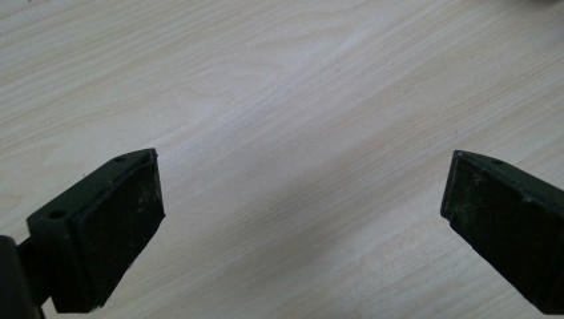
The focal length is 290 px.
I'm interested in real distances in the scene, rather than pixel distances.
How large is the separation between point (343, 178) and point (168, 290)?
0.121m

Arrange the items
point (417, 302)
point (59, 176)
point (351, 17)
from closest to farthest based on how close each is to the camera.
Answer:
point (417, 302)
point (59, 176)
point (351, 17)

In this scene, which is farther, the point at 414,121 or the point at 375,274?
the point at 414,121

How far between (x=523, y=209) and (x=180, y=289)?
6.41 inches

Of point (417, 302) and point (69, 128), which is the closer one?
point (417, 302)

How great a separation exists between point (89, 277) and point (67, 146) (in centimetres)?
16.2

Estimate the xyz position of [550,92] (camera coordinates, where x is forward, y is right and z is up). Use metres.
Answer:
(0.186, 0.174, 0.044)

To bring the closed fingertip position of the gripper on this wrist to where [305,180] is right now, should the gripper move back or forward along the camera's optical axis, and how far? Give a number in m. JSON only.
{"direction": "forward", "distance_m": 0.064}

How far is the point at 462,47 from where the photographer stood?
0.645ft

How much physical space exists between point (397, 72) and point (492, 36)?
73 millimetres

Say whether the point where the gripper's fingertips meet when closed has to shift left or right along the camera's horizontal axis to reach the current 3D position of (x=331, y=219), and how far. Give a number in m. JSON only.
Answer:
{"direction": "right", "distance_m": 0.020}

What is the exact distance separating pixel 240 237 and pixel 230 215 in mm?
14

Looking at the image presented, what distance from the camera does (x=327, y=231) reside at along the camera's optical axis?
0.170 meters

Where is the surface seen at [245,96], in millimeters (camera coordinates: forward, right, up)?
(192, -24, 42)

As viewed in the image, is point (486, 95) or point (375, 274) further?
point (486, 95)

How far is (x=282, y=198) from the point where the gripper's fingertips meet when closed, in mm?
64

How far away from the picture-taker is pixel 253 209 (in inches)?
6.85

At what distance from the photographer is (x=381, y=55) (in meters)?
0.197

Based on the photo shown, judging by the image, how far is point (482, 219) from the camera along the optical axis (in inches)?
3.07

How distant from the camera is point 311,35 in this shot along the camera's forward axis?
7.94 inches

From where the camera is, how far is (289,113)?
188mm

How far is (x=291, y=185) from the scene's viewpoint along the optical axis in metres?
0.177

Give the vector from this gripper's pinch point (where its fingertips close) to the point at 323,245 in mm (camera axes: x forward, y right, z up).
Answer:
(55, 15, -42)

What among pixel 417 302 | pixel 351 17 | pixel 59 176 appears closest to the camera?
pixel 417 302

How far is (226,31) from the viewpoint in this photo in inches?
8.04

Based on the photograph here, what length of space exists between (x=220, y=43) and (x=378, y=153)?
5.18 inches

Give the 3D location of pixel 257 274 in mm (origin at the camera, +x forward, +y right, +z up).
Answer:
(165, -14, -66)
